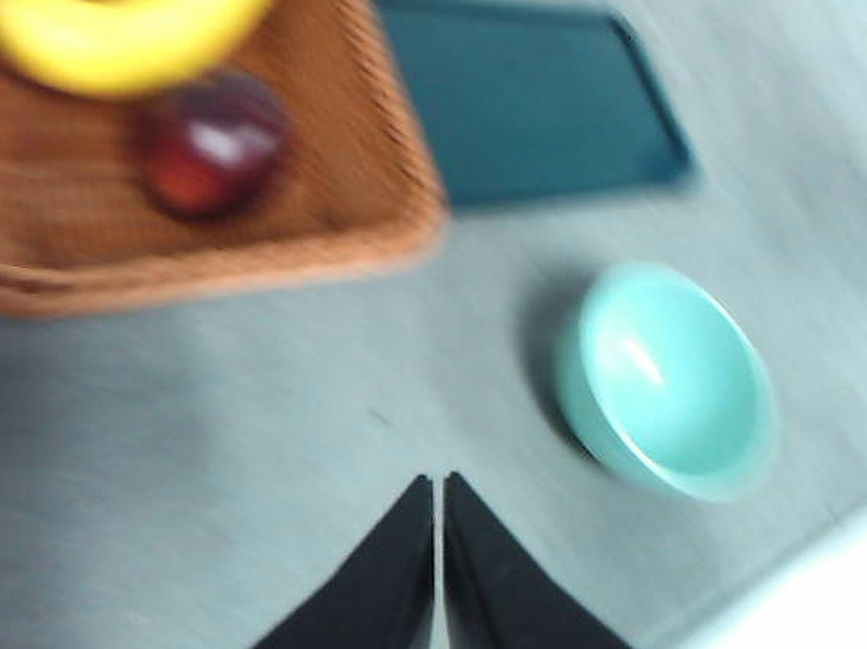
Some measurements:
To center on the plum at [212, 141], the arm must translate left.
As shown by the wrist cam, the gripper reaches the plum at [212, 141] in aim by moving up.
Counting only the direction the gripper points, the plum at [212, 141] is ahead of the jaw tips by eighteen centimetres.
